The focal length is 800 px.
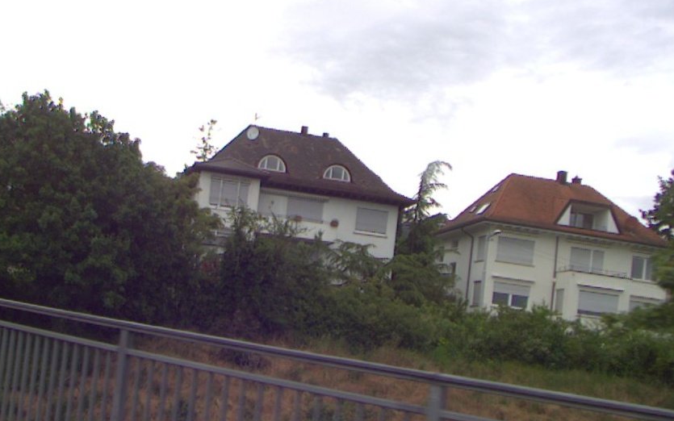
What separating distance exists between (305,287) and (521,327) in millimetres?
10784

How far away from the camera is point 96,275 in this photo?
27976 mm

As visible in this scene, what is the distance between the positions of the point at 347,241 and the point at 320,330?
23406mm

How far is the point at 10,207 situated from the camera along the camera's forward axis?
27.3 metres

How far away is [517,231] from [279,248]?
103 feet

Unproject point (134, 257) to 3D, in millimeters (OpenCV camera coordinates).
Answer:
(-8216, 1788, 31524)

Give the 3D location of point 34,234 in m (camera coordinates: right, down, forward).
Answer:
(-10.82, 0.75, 27.44)

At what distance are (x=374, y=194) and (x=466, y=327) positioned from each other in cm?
2112

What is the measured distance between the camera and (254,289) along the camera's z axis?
32548mm

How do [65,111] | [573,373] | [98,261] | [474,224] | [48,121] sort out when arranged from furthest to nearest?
1. [474,224]
2. [573,373]
3. [65,111]
4. [48,121]
5. [98,261]

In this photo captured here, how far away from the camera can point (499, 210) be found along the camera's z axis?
62.1 meters

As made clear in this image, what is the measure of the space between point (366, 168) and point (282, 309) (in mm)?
28740

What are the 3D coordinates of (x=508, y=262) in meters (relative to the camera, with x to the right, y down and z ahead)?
(12.34, 3.80, 60.70)

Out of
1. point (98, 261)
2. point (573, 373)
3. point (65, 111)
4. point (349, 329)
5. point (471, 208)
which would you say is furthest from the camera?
point (471, 208)

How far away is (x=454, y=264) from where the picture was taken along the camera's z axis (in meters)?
66.5

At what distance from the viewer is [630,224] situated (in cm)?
6471

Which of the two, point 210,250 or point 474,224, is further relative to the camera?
point 474,224

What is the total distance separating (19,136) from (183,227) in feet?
26.4

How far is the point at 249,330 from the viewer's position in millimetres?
32731

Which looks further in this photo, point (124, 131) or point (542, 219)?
point (542, 219)

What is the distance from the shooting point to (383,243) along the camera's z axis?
192 ft

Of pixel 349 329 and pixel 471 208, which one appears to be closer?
pixel 349 329

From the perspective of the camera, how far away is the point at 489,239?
60.6 metres
